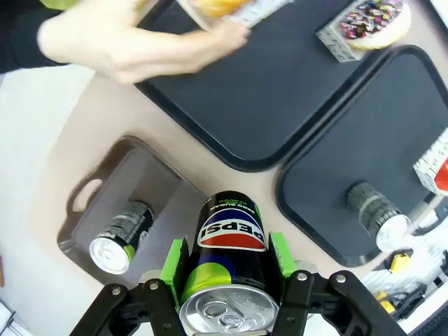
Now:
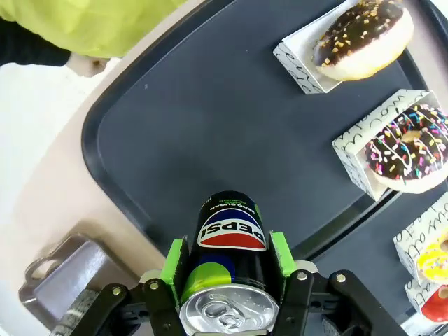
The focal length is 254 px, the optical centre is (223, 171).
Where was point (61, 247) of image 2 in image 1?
[107, 158]
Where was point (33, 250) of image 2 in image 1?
[74, 182]
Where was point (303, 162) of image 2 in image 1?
[299, 50]
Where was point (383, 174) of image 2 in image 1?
[356, 37]
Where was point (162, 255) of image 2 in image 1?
[198, 146]
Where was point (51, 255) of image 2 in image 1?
[96, 171]
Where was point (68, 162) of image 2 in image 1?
[112, 81]
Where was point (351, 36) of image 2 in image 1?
out of view
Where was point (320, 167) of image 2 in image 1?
[313, 52]
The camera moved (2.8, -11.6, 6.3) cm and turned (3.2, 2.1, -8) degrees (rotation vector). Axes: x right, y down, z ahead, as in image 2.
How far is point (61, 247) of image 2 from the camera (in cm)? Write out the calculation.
In image 1: (107, 158)
Lens distortion: too large to triangulate
Estimated depth ≈ 25.7 cm
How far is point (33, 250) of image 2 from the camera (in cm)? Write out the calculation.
In image 1: (74, 182)
Lens distortion: too large to triangulate
Estimated depth ≈ 29.4 cm
